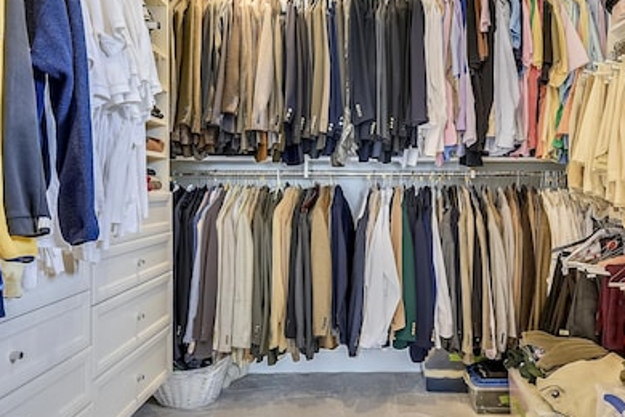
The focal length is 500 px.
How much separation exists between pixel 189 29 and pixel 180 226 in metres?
0.96

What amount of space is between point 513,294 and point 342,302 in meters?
0.85

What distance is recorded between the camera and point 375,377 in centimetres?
287

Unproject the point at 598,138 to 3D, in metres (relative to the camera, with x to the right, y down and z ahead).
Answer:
(1.10, -0.27, 1.83)

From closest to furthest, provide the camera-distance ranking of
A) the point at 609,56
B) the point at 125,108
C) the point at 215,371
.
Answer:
1. the point at 125,108
2. the point at 609,56
3. the point at 215,371

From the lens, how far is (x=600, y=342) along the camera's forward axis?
2.07 m

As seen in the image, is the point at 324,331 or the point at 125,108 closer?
the point at 125,108

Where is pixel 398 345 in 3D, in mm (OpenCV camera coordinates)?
(413, 647, 2381)

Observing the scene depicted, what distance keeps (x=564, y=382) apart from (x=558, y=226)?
33.0 inches

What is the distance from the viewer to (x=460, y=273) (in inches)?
94.0

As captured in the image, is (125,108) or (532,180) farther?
(532,180)

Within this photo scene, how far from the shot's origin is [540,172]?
8.84 feet

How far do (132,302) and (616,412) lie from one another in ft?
5.83

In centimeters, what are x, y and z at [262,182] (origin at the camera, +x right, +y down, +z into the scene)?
(-27, -15, 286)

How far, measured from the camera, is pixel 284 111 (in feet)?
7.77

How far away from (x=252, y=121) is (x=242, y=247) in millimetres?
603

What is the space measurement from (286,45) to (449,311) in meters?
1.48

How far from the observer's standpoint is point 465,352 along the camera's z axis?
7.81ft

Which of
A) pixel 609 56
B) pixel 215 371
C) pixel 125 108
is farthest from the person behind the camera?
pixel 215 371

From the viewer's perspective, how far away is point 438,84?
231cm

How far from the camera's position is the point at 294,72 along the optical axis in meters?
2.37

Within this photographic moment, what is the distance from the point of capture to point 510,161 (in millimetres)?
2575

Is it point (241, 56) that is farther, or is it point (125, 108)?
point (241, 56)
